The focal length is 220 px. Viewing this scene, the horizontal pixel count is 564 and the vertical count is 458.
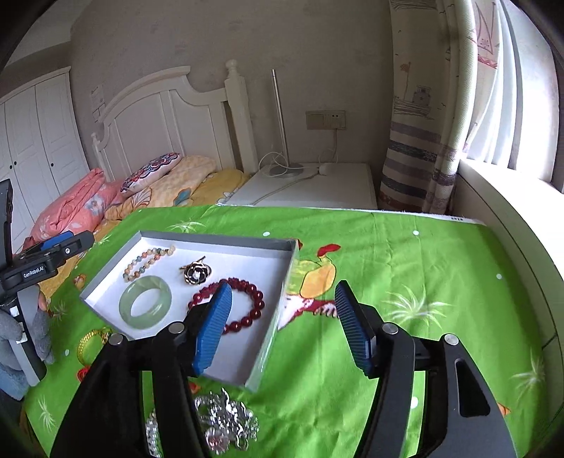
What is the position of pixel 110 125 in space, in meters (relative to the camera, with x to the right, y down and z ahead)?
(-1.295, -0.800, 1.089)

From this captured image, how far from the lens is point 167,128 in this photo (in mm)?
1016

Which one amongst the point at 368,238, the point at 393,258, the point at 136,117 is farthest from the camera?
the point at 136,117

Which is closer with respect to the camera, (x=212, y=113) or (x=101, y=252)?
(x=101, y=252)

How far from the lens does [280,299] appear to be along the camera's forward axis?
18.5cm

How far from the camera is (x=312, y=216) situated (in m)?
0.343

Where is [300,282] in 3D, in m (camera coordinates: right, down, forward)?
(0.019, 0.056, 0.239)

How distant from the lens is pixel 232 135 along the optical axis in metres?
0.988

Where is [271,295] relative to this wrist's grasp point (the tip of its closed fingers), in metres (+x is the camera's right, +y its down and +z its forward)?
(-0.013, 0.030, 0.096)

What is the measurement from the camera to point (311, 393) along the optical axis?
0.450 ft

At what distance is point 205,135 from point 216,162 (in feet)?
0.545

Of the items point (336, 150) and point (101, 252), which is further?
point (336, 150)

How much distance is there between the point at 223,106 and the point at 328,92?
490mm

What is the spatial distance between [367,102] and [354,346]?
3.145 feet

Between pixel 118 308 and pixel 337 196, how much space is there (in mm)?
657

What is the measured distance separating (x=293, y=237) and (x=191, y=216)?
22.6 cm

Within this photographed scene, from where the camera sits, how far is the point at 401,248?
25.5 centimetres

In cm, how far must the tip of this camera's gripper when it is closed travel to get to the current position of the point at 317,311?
9.3

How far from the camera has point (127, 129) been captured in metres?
1.080

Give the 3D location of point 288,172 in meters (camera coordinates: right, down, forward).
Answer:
(0.020, -0.255, 0.903)

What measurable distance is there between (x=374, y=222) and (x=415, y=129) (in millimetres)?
417

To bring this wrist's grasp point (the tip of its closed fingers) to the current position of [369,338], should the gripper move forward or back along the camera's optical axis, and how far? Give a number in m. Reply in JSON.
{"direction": "back", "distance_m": 0.060}

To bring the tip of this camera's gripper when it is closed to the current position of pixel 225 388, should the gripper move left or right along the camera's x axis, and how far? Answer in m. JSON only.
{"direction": "left", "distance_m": 0.050}

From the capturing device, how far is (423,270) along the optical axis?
0.721 ft

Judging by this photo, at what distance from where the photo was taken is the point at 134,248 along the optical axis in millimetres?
318

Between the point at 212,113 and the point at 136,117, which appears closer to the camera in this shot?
the point at 212,113

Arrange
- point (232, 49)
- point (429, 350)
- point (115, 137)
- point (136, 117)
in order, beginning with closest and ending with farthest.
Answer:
point (429, 350), point (232, 49), point (136, 117), point (115, 137)
